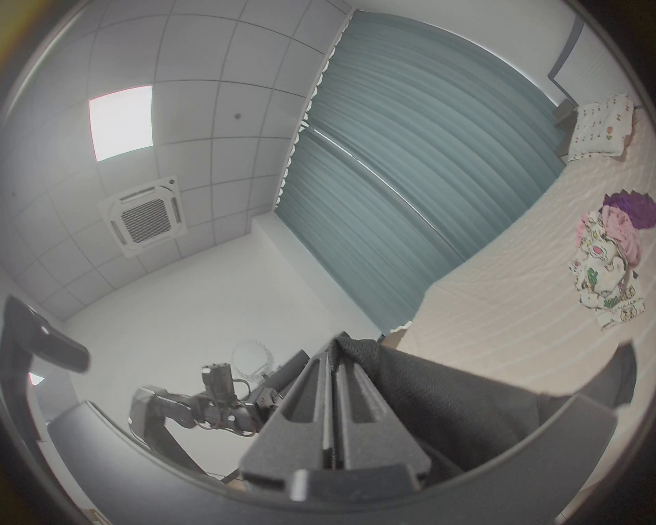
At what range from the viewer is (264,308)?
2457 millimetres

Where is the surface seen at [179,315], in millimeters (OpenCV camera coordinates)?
(-2005, 716, 1904)

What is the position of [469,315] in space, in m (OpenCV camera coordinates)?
(0.660, 0.245, 0.670)

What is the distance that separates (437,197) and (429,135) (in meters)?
0.586

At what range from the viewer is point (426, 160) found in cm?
137.5

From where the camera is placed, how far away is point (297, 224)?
9.520 ft

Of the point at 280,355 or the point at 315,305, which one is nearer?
the point at 280,355

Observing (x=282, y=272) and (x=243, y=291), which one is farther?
(x=282, y=272)

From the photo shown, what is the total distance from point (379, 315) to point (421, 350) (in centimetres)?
184.5

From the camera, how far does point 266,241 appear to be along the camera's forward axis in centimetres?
286.9

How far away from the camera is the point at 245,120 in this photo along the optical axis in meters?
1.524

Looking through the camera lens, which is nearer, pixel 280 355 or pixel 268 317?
pixel 280 355

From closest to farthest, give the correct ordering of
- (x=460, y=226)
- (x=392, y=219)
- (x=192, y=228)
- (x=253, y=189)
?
(x=460, y=226) < (x=392, y=219) < (x=192, y=228) < (x=253, y=189)

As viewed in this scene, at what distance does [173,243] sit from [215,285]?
865mm

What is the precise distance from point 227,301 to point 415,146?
294.6 cm

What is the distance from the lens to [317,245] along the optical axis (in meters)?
2.807

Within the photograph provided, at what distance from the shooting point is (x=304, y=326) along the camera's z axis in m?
2.526

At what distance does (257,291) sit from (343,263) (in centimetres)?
136.8

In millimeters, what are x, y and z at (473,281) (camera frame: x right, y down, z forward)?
(872, 112, 874)

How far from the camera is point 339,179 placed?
2.074 m

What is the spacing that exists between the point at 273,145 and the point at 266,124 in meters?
0.338

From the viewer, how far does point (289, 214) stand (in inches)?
116.21

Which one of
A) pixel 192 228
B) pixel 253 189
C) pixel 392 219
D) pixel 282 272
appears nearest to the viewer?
pixel 392 219
